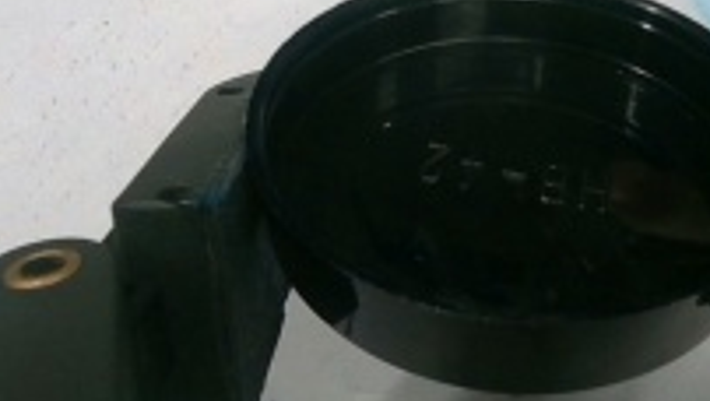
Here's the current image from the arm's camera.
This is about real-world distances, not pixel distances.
How far from point (504, 364) is point (381, 131)?
Answer: 4.1 cm
How far from point (532, 216) is point (690, 86)?
Answer: 2.8 cm
How far from point (342, 79) is point (159, 226)?
Answer: 3.8 cm
